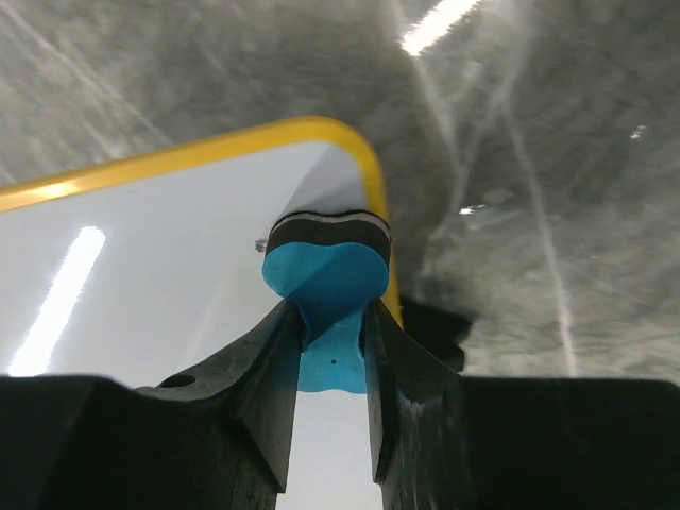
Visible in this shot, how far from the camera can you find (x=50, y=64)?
21.5 cm

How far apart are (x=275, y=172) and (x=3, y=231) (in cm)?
9.1

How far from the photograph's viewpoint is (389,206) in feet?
0.529

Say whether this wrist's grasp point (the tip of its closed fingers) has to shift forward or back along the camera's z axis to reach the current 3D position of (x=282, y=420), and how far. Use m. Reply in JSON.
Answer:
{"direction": "back", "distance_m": 0.049}

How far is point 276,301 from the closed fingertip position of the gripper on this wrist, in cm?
2.4

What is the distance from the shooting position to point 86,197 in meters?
0.126

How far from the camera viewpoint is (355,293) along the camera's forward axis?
13.1cm

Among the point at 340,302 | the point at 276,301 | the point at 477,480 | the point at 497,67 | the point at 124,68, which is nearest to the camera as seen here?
the point at 477,480

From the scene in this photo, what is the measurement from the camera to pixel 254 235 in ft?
0.452

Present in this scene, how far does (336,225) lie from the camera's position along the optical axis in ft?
0.415

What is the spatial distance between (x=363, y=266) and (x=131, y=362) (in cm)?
12.5

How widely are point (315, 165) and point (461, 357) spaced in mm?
107

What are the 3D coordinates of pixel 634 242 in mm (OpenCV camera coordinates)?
(85, -3, 122)

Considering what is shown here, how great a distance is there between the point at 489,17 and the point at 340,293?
0.282 ft

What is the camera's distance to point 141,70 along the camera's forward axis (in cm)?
18.2

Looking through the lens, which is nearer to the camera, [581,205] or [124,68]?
[581,205]

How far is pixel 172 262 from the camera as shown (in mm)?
146

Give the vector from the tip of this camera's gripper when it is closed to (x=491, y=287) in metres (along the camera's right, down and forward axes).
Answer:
(0.061, -0.005, 0.012)

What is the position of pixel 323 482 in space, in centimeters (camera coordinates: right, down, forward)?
(-1.5, 14.0, 25.3)

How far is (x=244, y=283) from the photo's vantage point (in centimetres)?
15.3

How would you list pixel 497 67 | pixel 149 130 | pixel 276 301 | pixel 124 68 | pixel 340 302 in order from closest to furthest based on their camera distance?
pixel 497 67 → pixel 340 302 → pixel 276 301 → pixel 124 68 → pixel 149 130

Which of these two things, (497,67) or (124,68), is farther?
(124,68)

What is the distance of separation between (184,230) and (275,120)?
5.7 centimetres

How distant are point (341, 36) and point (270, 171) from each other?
0.047 m

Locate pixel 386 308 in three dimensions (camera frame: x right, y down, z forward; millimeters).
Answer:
(12, 17, 129)

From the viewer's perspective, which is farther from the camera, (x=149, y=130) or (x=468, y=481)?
(x=149, y=130)

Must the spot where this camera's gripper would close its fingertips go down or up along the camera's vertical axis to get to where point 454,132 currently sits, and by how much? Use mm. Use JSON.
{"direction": "up", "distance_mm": 56}
